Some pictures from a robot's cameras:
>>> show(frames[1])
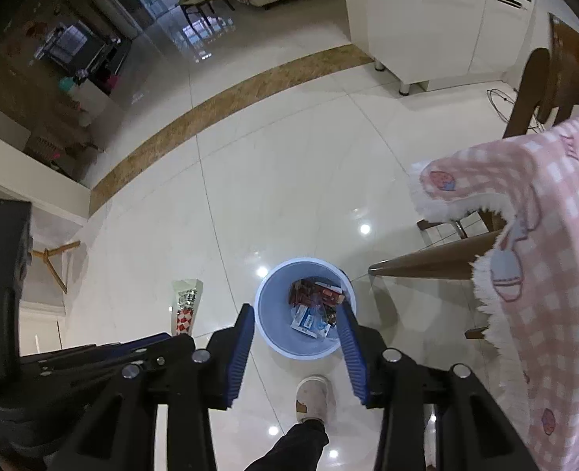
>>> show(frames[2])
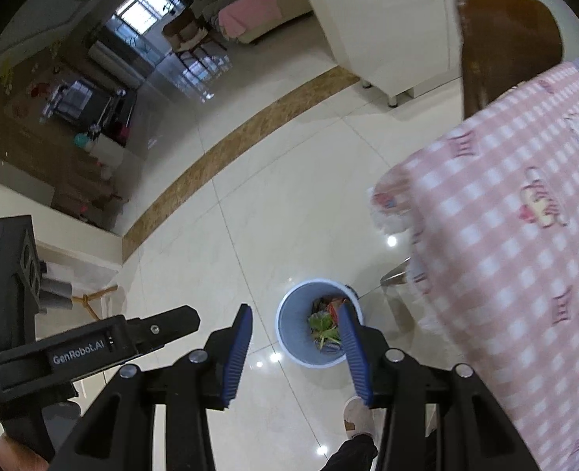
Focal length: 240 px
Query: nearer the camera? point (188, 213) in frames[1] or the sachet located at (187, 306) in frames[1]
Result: Of point (188, 213) in frames[1] and the sachet located at (187, 306) in frames[1], the shallower in depth is the sachet located at (187, 306) in frames[1].
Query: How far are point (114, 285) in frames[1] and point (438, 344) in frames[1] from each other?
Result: Measured point to point, point (114, 285) in frames[1] and point (438, 344) in frames[1] are 1.452 metres apart.
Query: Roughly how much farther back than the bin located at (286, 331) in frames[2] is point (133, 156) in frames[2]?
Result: Point (133, 156) in frames[2] sits deeper in the scene than the bin located at (286, 331) in frames[2], by 1.514 metres.
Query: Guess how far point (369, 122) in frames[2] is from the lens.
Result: The distance from the camera to point (369, 122) in frames[2] is 1.015 metres.
